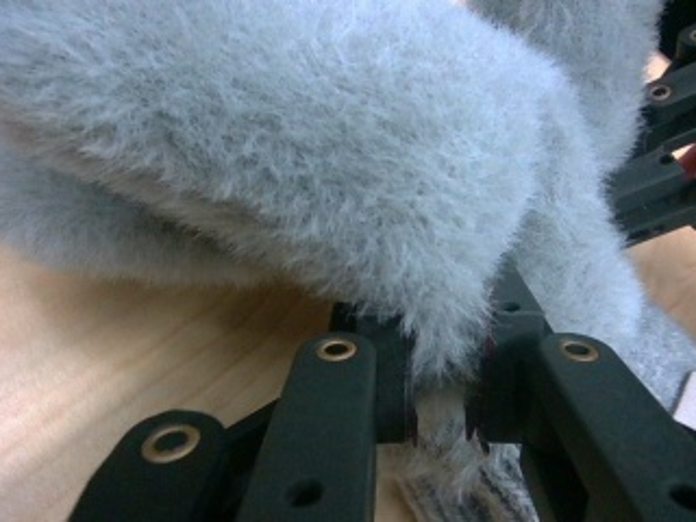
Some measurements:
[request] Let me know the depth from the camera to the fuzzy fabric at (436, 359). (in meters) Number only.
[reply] 0.087
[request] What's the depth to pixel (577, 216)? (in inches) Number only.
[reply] 3.7
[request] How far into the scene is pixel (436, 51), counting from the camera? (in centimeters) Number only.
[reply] 8.2
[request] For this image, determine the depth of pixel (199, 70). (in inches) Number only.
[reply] 2.9
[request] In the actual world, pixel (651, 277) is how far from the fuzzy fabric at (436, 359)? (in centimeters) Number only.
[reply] 19.7
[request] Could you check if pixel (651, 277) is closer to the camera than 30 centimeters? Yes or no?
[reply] yes
